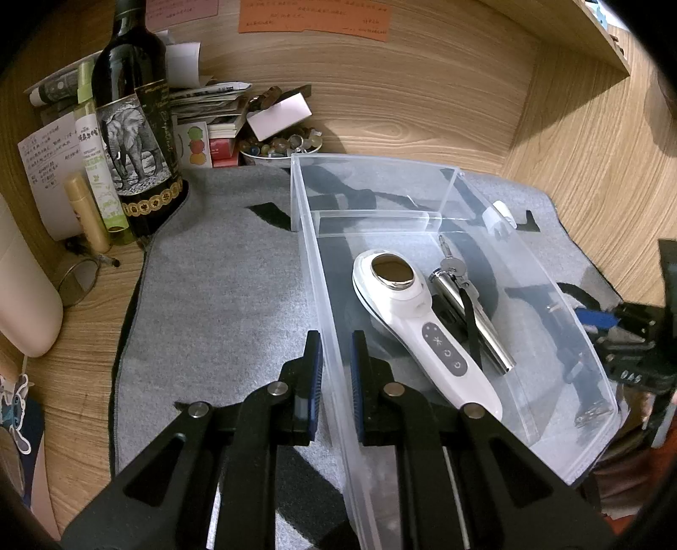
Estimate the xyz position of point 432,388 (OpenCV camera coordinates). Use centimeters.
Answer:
(6.1, 7.5, 15.2)

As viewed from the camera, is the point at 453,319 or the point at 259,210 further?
the point at 259,210

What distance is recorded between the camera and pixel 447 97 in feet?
1.101

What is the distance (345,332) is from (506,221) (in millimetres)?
149

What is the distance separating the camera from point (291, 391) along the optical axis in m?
0.077

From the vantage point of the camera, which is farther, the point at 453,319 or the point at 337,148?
the point at 337,148

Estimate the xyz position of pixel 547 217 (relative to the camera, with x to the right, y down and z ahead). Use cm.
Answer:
(36.7, -10.0, 34.0)

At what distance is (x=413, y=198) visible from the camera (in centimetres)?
23.8

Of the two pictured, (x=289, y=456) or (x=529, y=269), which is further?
(x=529, y=269)

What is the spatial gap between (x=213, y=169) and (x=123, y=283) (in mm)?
154

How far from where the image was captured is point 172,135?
0.169 meters

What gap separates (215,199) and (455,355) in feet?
0.864

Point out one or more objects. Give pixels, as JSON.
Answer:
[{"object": "clear bin", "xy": [524, 270]}]

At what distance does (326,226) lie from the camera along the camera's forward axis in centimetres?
24.3

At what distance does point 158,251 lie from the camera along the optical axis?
19.1 cm

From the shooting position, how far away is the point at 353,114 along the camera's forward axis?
34.0 cm

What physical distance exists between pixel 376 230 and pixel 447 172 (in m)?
0.092

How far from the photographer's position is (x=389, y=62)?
0.926 ft
